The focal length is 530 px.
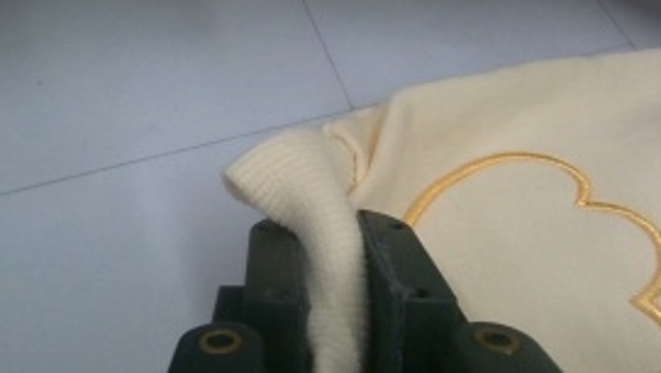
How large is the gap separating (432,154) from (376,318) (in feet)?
0.212

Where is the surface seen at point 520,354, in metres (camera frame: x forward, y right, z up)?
(0.068, 0.024, -0.021)

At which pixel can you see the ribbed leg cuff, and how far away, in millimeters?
[298, 179], 101 millimeters

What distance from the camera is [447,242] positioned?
0.125 meters

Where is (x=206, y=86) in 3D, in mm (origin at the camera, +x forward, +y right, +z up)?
(155, -37, 29)

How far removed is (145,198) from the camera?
13.5cm

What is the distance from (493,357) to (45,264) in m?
0.107

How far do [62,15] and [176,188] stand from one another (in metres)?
0.075

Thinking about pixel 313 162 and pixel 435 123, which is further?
pixel 435 123

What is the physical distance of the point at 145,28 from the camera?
0.538ft

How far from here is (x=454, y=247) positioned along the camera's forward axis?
0.124 metres

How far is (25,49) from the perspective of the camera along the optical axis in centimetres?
15.5

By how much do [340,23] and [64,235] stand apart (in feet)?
0.345

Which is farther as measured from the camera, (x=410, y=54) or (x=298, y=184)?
(x=410, y=54)

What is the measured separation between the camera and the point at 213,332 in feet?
0.230

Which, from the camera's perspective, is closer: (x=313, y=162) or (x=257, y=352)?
(x=257, y=352)

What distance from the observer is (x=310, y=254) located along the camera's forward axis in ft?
0.315

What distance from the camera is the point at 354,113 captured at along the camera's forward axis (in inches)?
6.08
